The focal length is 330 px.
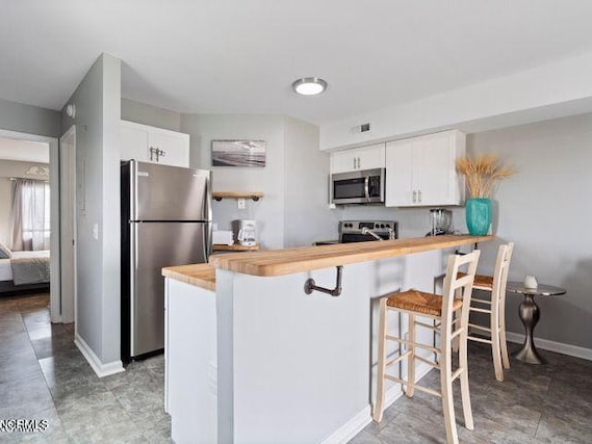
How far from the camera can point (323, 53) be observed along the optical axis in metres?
2.41

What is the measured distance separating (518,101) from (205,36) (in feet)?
8.21

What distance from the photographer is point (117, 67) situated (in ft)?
7.97

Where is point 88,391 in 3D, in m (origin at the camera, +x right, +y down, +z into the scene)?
(-1.39, 1.13, 2.17)

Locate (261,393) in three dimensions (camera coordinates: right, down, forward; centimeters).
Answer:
(-14, 68, 131)

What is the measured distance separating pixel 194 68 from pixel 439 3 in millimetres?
1790

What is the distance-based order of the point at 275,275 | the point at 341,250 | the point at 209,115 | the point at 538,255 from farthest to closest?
the point at 209,115, the point at 538,255, the point at 341,250, the point at 275,275

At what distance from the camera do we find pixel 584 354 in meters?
2.88

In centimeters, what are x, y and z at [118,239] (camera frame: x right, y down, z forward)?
(-134, 13, 244)

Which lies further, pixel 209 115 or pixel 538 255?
pixel 209 115

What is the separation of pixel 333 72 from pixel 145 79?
1617mm

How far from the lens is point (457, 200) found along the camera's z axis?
10.8 ft

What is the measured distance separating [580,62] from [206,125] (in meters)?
3.37

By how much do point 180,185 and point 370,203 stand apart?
2.27 metres

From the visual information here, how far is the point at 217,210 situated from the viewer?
377 cm

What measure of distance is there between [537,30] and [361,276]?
1942mm

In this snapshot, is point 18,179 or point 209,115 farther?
point 18,179

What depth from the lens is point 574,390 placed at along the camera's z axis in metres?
2.32

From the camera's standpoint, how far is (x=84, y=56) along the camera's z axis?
95.2 inches

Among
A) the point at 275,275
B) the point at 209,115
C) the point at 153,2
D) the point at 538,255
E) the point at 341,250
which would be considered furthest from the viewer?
the point at 209,115

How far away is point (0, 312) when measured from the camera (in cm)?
402

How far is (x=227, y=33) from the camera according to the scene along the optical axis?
214 cm

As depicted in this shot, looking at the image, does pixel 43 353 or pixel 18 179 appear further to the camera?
pixel 18 179
